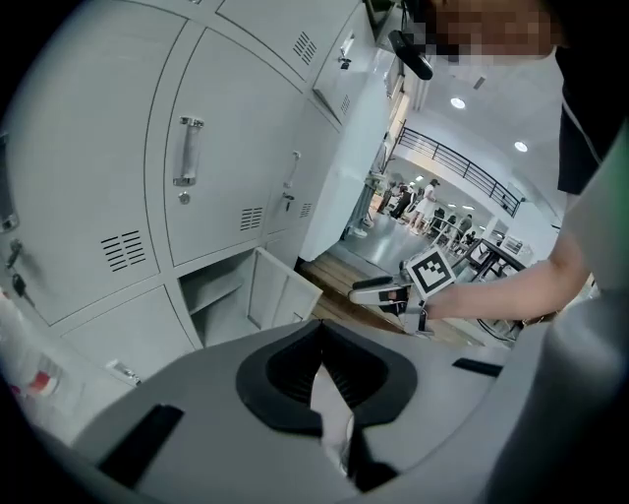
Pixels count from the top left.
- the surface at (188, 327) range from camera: 333 mm
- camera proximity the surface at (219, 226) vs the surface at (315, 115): the surface at (219, 226)
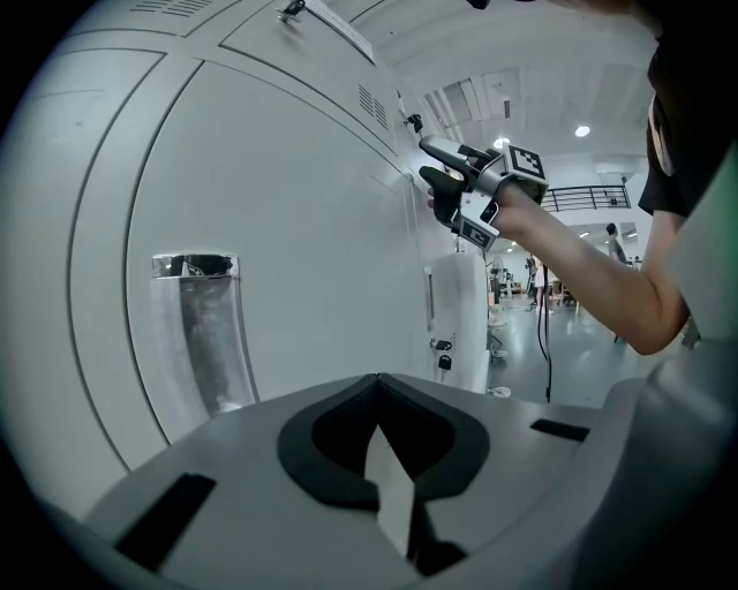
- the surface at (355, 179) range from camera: 160 mm
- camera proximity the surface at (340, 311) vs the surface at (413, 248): the surface at (340, 311)
